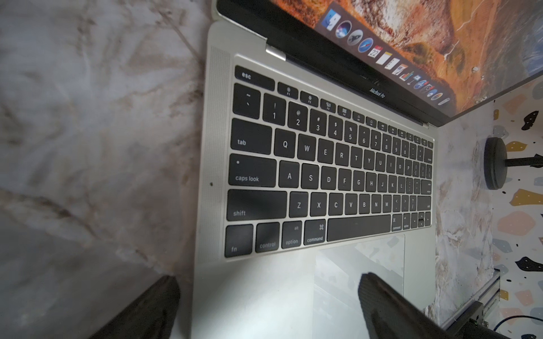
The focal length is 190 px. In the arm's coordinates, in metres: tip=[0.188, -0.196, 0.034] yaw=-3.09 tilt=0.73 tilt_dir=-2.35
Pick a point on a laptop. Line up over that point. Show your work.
Laptop: at (329, 105)
Where the gripper would land: (251, 268)
Offset right in the image ≈ 0.063 m
Offset up in the image ≈ 0.099 m
Image right, in the arm's axes = (cos(yaw), sin(yaw)) = (cos(-3.09), sin(-3.09)) = (-0.999, -0.052)
Image up, in the arm's axes = (-sin(yaw), cos(yaw)) = (0.052, -0.999)
Move = offset right × image right + offset up × image up = 0.063 × (-0.999, -0.052) + 0.099 × (0.052, -0.999) = (-0.058, -0.102) m
Target = tip + move = (0.188, -0.196) + (-0.058, -0.102) = (0.130, -0.298) m
Distance to move = √((-0.058)² + (-0.102)²) = 0.117 m
Lined up already (within 0.02 m)? 0.117 ≥ 0.02, so no
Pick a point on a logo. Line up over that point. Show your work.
Logo: at (332, 18)
Where the gripper would land: (251, 268)
Offset right in the image ≈ 0.039 m
Offset up in the image ≈ 0.134 m
Image right, in the arm's axes = (cos(yaw), sin(yaw)) = (cos(-3.09), sin(-3.09)) = (-0.999, -0.052)
Image up, in the arm's axes = (-sin(yaw), cos(yaw)) = (0.052, -0.999)
Move = offset right × image right + offset up × image up = 0.039 × (-0.999, -0.052) + 0.134 × (0.052, -0.999) = (-0.032, -0.136) m
Target = tip + move = (0.188, -0.196) + (-0.032, -0.136) = (0.156, -0.332) m
Distance to move = √((-0.032)² + (-0.136)²) = 0.140 m
Lined up already (within 0.02 m)? 0.140 ≥ 0.02, so no
